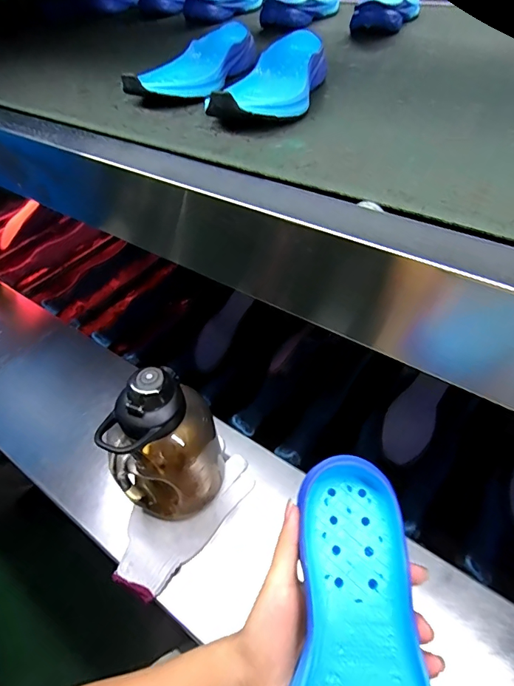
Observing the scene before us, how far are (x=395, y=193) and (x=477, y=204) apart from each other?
5.9 cm

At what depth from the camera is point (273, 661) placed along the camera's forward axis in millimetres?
270

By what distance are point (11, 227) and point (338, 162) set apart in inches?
39.33

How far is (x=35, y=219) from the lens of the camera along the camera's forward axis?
1080 mm

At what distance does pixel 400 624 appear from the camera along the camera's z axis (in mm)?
274

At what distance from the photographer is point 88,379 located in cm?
80.1

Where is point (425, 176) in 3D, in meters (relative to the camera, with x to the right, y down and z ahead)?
(0.139, -0.138, 0.344)

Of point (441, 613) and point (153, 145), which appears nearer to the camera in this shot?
point (153, 145)

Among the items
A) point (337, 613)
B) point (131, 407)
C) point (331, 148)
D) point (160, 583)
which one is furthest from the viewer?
point (160, 583)

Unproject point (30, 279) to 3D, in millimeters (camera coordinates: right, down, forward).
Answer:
(-557, -156, 1026)

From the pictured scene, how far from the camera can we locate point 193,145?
419 mm

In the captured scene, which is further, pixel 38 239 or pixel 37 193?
pixel 38 239

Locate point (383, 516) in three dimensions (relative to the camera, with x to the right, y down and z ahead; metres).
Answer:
(0.091, 0.125, 0.308)

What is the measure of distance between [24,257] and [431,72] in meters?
0.967

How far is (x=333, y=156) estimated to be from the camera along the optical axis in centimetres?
38.0

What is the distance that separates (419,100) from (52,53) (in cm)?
94.9

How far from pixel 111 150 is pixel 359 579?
438mm

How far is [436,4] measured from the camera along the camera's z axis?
76.7 centimetres

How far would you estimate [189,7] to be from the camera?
0.783m

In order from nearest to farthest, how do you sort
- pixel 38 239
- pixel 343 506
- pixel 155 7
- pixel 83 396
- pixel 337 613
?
pixel 337 613 → pixel 343 506 → pixel 83 396 → pixel 155 7 → pixel 38 239

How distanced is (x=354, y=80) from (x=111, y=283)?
29.28 inches

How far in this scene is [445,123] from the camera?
42.0 cm

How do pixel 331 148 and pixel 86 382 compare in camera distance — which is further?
pixel 86 382
